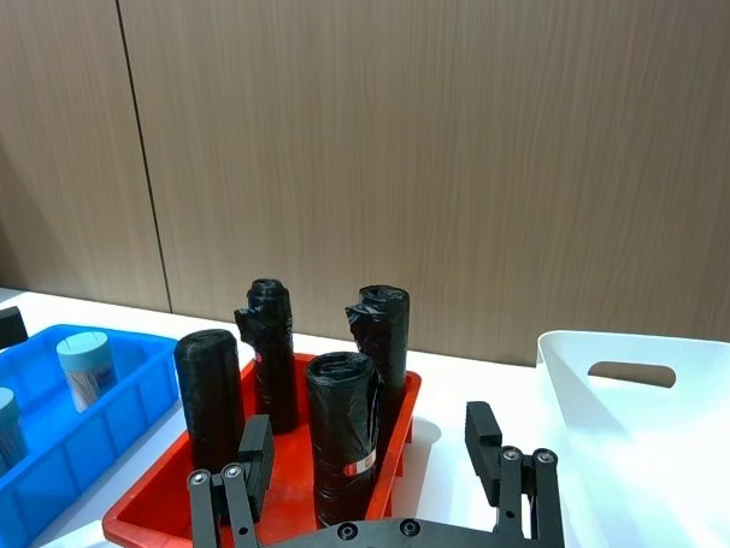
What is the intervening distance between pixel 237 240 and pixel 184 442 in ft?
1.149

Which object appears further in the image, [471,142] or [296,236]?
[296,236]

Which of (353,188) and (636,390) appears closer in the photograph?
(636,390)

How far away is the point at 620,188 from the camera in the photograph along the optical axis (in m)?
0.498

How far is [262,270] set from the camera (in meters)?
0.676

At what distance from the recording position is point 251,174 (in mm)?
628

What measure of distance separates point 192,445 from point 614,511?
1.154ft

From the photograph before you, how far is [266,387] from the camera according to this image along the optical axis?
46.4 centimetres

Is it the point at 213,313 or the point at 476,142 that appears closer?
the point at 476,142

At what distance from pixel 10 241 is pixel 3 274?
0.256 feet

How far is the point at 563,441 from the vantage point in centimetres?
31.8

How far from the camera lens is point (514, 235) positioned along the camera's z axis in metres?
0.551

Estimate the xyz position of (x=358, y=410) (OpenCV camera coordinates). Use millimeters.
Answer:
(-4, 87, 303)

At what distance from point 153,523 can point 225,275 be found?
40.3 centimetres

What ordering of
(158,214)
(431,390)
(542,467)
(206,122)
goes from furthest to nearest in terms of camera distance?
(158,214)
(206,122)
(431,390)
(542,467)

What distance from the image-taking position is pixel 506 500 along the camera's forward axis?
0.428 feet

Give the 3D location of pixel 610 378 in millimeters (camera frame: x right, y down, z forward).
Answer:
(296, 127, 574)

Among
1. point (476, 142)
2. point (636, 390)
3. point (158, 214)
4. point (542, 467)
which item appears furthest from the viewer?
point (158, 214)

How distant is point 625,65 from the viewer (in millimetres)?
459

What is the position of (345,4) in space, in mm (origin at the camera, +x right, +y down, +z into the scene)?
(-22, -298, 520)

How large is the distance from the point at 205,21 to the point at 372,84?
228 mm

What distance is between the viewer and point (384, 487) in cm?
33.5

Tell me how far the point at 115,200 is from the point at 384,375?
20.83 inches
